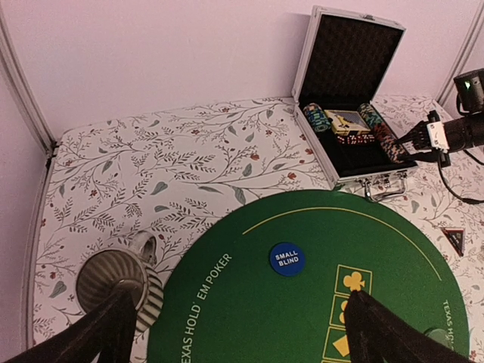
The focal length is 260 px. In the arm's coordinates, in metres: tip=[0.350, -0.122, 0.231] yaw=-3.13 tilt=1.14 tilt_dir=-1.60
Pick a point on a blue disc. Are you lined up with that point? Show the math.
Blue disc: pixel (288, 259)
Where the gripper would land if it went straight down: (227, 340)
Offset right in the image ~ 0.081 m
Offset up in the image ~ 0.107 m
Image right, in the arm's axes = (cos(yaw), sin(yaw)) = (cos(-3.13), sin(-3.13)) = (-1.000, -0.012)
Image up, in the arm's axes = (-sin(yaw), cos(yaw)) = (0.012, -1.000)
Move = offset right * image right + offset up * image up = 0.081 * (-1.000, -0.012) + 0.107 * (0.012, -1.000) = (-0.080, -0.108) m
Target = tip + move = (0.350, -0.122) + (-0.080, -0.108) = (0.270, -0.230) m
Length of the move = sqrt((-0.080)**2 + (-0.108)**2) = 0.134 m
Lined up (within 0.02 m)? 0.134 >= 0.02, so no
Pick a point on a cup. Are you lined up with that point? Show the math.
Cup: pixel (113, 270)
Where the gripper would land if it went straight down: (227, 340)
Offset right in the image ~ -0.139 m
Offset up in the image ~ 0.068 m
Image right, in the arm's axes = (cos(yaw), sin(yaw)) = (cos(-3.13), sin(-3.13)) = (-1.000, -0.012)
Image up, in the arm's axes = (-sin(yaw), cos(yaw)) = (0.012, -1.000)
Move = offset right * image right + offset up * image up = -0.139 * (-1.000, -0.012) + 0.068 * (0.012, -1.000) = (0.140, -0.066) m
Target = tip + move = (0.350, -0.122) + (0.140, -0.066) = (0.490, -0.188) m
Length of the move = sqrt(0.140**2 + (-0.066)**2) = 0.155 m
Lined up (within 0.02 m)? 0.155 >= 0.02, so no
